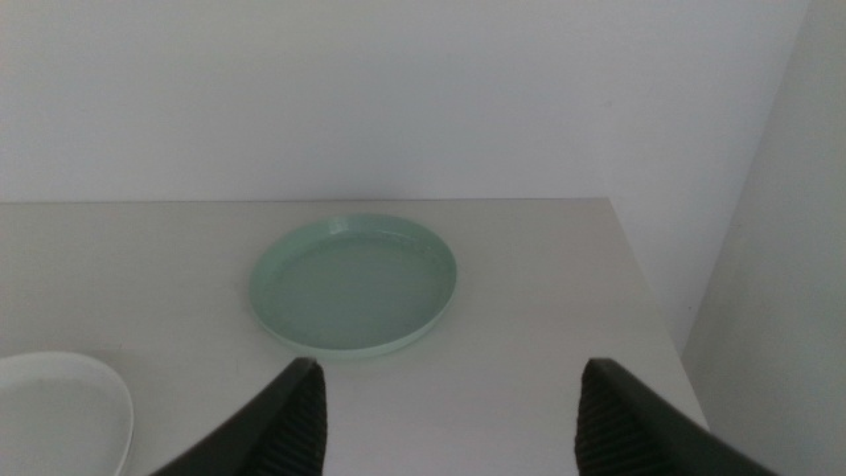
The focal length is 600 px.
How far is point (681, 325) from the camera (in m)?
0.77
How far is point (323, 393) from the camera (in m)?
0.11
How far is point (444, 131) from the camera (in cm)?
61.1
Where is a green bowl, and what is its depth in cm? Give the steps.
Position in the image: (353, 278)
Endpoints: (250, 286), (454, 286)
Size in pixels = 454 - 250 = 204 px
Real size ≈ 18.0 cm
Distance = focal length · real size / size in pixels = 600 · 18.0 / 204 = 52.9 cm
